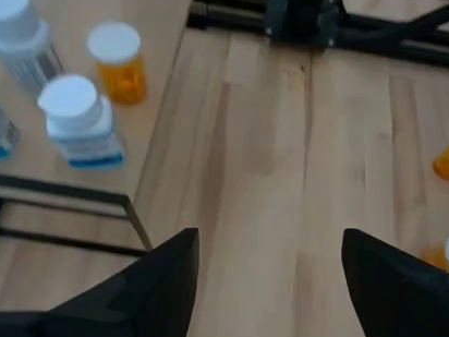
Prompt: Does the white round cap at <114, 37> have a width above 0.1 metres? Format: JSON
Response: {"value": false}

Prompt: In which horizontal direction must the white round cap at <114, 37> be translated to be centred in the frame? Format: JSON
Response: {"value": "right"}

